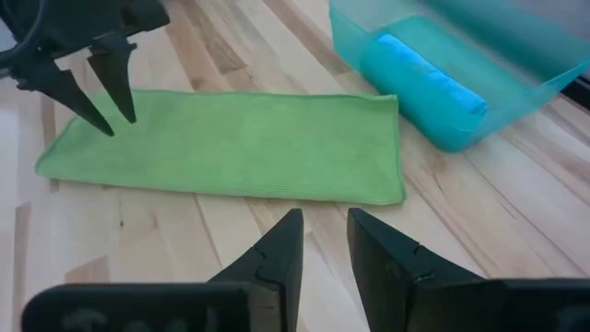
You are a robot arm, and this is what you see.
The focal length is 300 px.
- please estimate depth for the spot at pixel (330, 114)
A: 73.3cm B: 289.2cm C: 145.6cm D: 36.9cm
- D: 36.9cm
- Are the camera and the blue towel at (419, 74) separated by more than 26cm?
A: Yes B: No
- A: Yes
- Camera-wise, the spot at pixel (98, 162) or the spot at pixel (29, 26), which is closer?
A: the spot at pixel (29, 26) B: the spot at pixel (98, 162)
- A: the spot at pixel (29, 26)
- Assess if the spot at pixel (59, 95) is at a larger distance from the camera than the spot at pixel (463, 88).
A: No B: Yes
- A: No
- the depth at the spot at pixel (401, 205)?
A: 50.3cm B: 29.6cm
- B: 29.6cm
- How far does the spot at pixel (526, 238) lie from the point of view of this shot?
A: 27.1cm B: 45.0cm
- A: 27.1cm
- how far is the blue towel at (419, 74) from the spot at pixel (463, 88) in real life
A: 2.9cm B: 4.8cm
- B: 4.8cm
